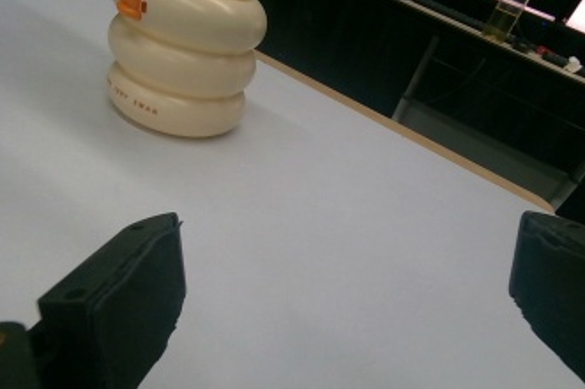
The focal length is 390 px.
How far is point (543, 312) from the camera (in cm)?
8.1
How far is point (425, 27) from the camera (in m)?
1.124
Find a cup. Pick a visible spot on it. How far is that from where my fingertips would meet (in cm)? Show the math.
Where the fingertips would meet: at (342, 227), depth: about 11.2 cm
Cup: at (181, 68), depth: about 24.7 cm
Forward = object depth - fingertip depth = 24.7 - 11.2 = 13.5 cm
Right of the fingertips: about -9.3 cm
Down from the fingertips: about -9.5 cm
Total distance = sqrt(forward^2 + right^2 + down^2) = sqrt(13.5^2 + (-9.3)^2 + (-9.5)^2) = 18.9 cm
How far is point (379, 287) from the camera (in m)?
0.229
